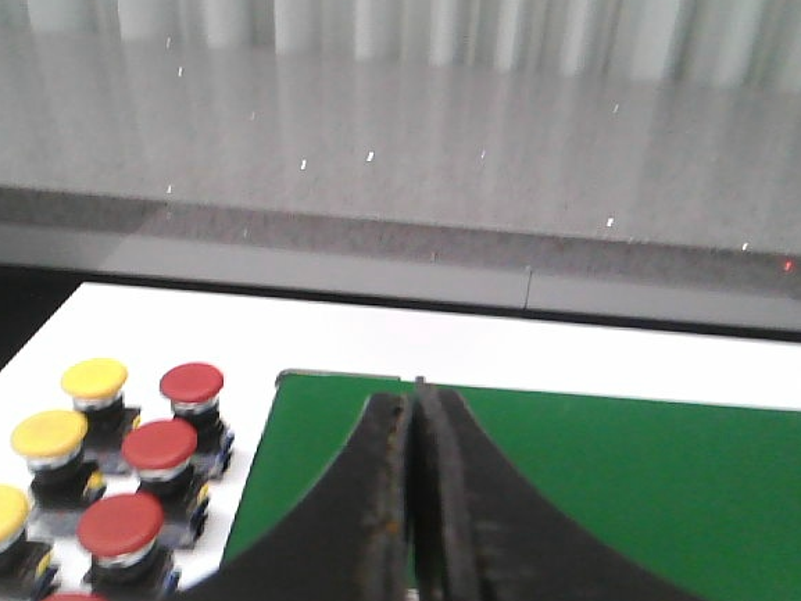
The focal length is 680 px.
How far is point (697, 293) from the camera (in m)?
0.61
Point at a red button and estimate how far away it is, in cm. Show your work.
Location: (156, 446)
Edge pixels: (122, 444), (196, 444)
Span in pixels = 196 - 122 = 74 px
True span ≈ 3.9 cm
Depth = focal length · true span / span in pixels = 680 · 3.9 / 74 = 35.8 cm
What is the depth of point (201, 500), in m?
0.40
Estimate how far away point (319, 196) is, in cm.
61.6
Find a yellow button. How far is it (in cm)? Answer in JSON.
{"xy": [49, 435], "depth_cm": 37.2}
